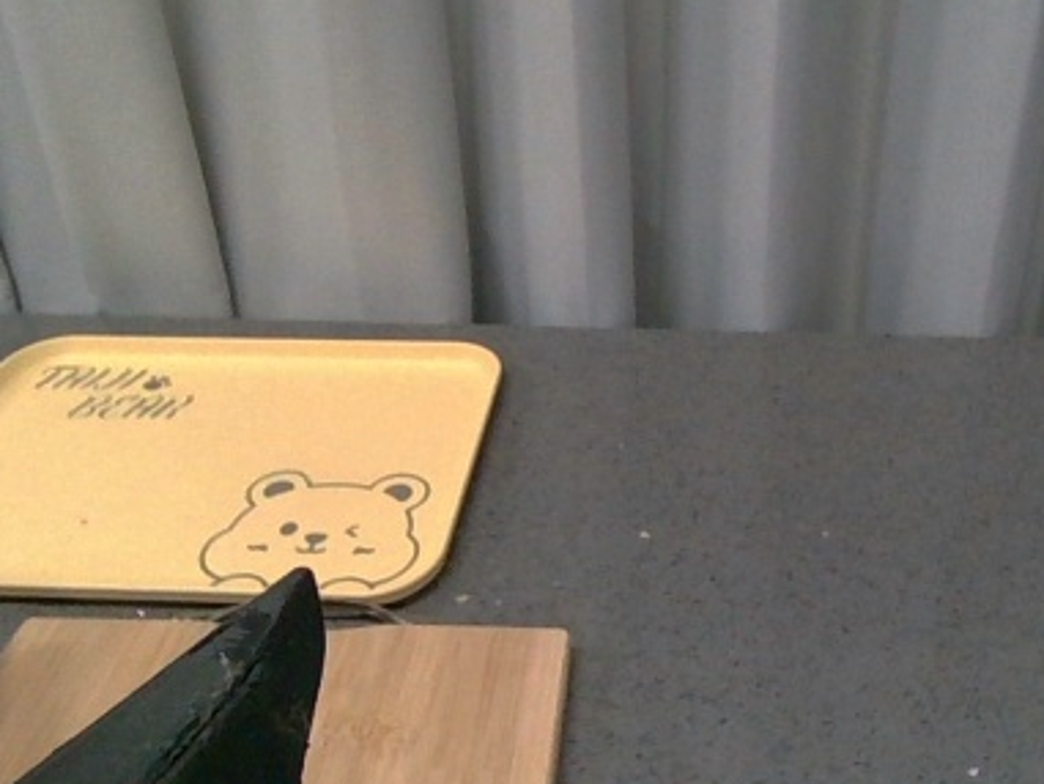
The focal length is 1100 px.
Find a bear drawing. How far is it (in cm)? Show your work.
Location: (338, 530)
Opposite edges: (223, 529), (412, 534)
Span in the image = √((412 - 223)² + (534 - 529)²) = 189 px
Physical span ≈ 9.8 cm
Distance = focal length × physical span / span in the image = 1100 × 9.8 / 189 = 57.0 cm
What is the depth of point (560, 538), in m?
0.542
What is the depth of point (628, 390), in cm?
67.1
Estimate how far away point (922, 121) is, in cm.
67.5
